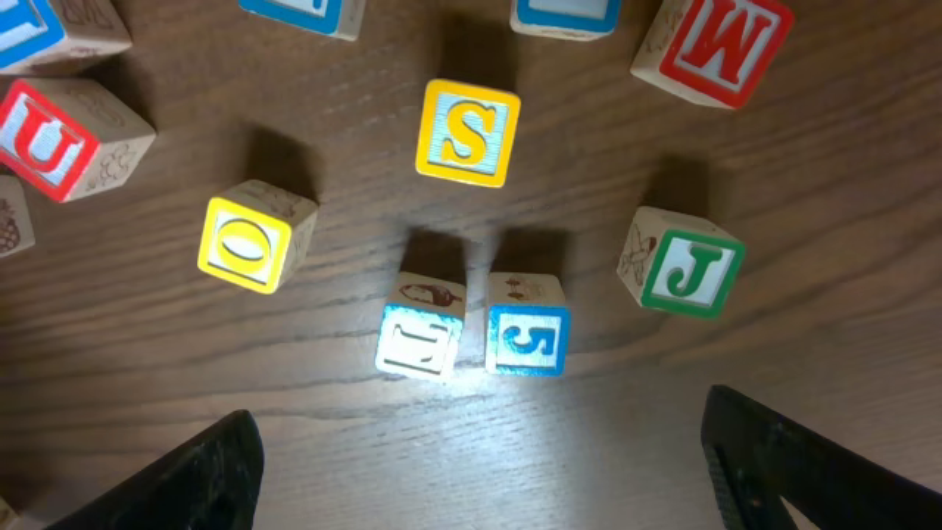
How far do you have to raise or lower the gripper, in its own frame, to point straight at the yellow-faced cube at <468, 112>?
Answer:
The TCP, moving up or down in gripper coordinates to center on the yellow-faced cube at <468, 112>, needs to go 5.2 centimeters up.
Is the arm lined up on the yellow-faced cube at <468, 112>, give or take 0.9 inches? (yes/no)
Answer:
No.
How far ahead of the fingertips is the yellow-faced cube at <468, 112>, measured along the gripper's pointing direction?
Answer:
For the fingertips to be even with the yellow-faced cube at <468, 112>, the arm must advance 8.4 centimeters.
